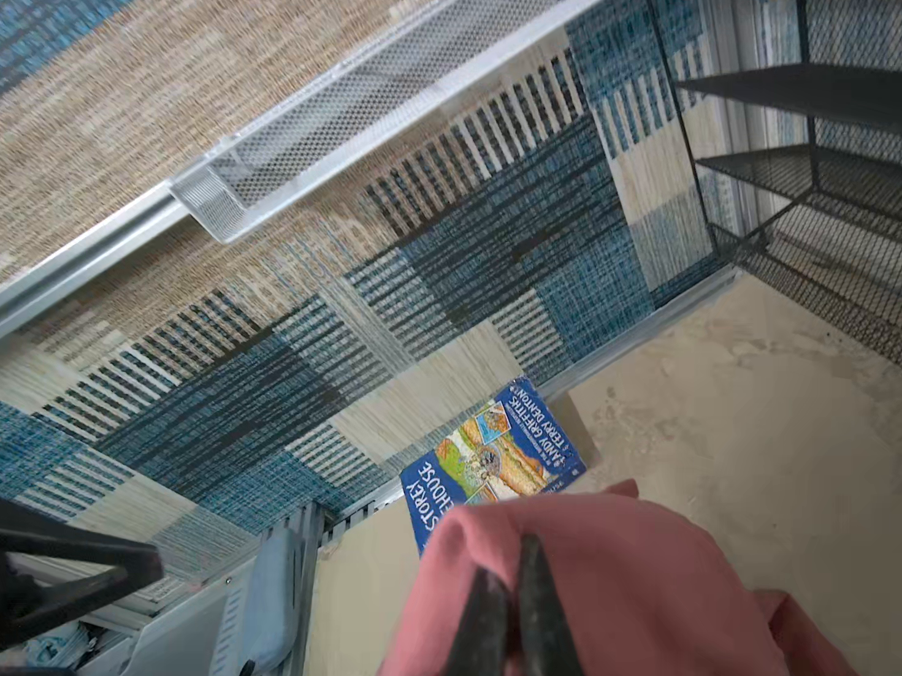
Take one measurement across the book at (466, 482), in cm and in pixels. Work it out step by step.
Actual size ≈ 19.6 cm
Edge pixels: (411, 520), (556, 421)
Size in pixels = √((556 - 411)² + (520 - 421)²) = 176 px
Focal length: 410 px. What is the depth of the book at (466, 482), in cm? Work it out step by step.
Depth = focal length × actual size / size in pixels = 410 × 19.6 / 176 = 45.7 cm
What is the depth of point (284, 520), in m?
0.62
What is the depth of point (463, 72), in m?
0.32
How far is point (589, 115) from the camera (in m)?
0.45
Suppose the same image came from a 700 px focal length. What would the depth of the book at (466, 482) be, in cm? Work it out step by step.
Depth = focal length × actual size / size in pixels = 700 × 19.6 / 176 = 78.0 cm
